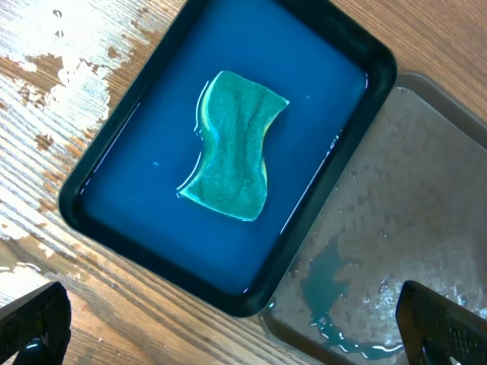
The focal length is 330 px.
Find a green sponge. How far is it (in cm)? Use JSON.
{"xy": [240, 106], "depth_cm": 27.4}
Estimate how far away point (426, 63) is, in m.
0.346
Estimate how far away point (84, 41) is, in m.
0.277
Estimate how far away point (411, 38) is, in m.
0.342
